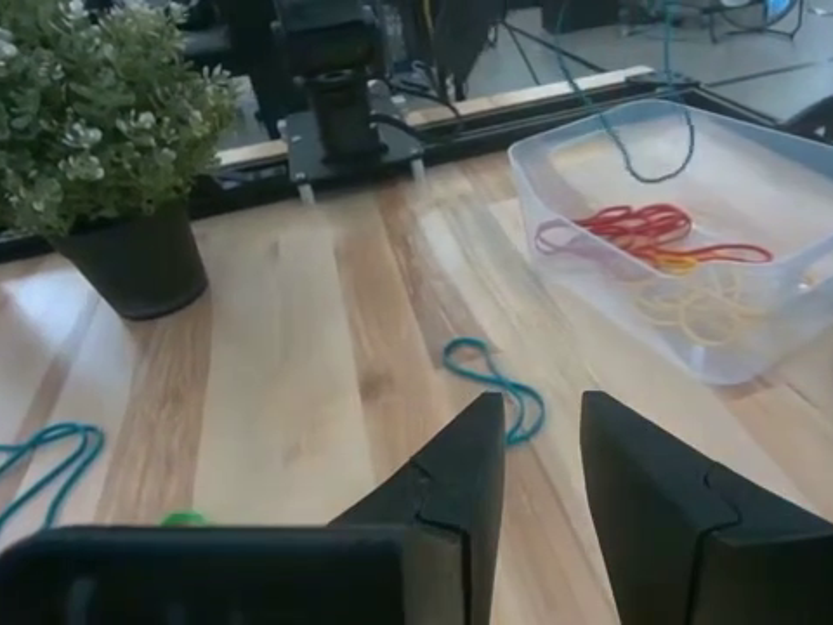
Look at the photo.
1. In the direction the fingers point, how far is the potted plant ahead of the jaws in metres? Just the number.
0.205
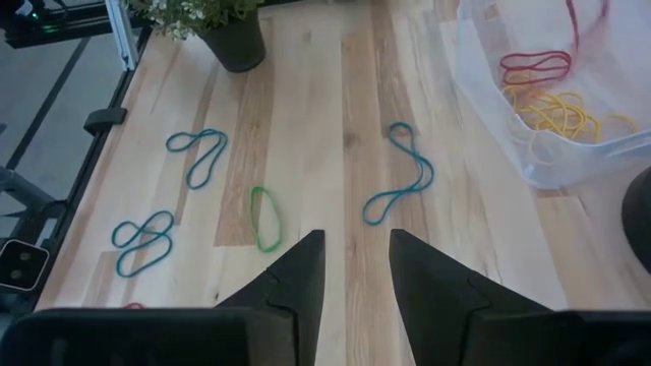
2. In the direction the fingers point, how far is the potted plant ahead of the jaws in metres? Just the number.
0.313
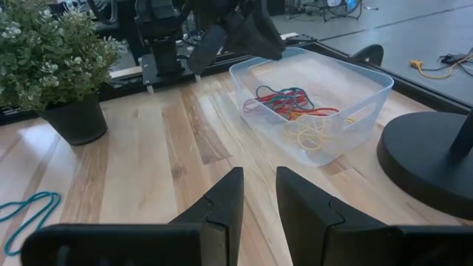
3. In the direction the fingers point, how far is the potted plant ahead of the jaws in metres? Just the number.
0.204
